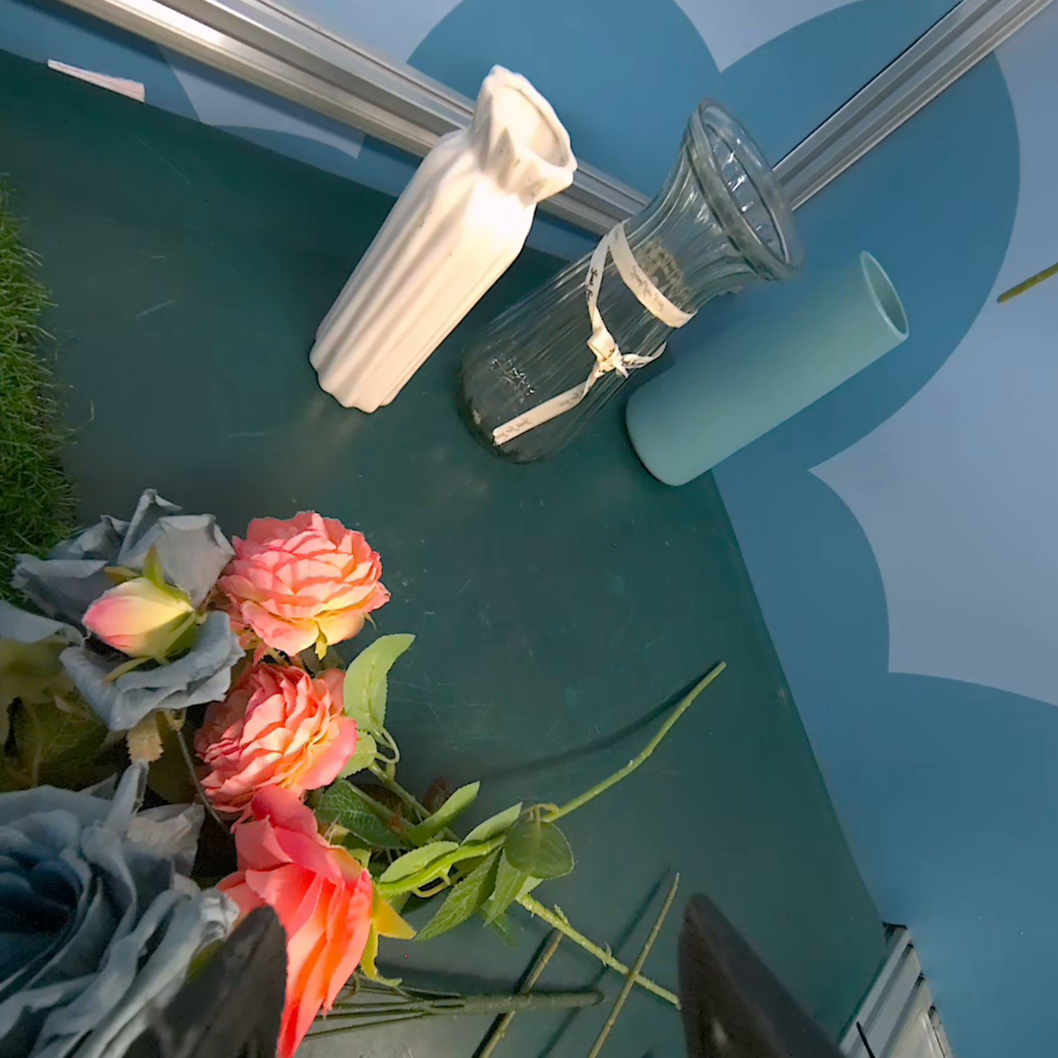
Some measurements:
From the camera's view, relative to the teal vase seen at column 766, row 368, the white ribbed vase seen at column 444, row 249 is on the left.
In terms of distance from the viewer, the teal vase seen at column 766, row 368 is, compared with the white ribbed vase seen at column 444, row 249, farther.
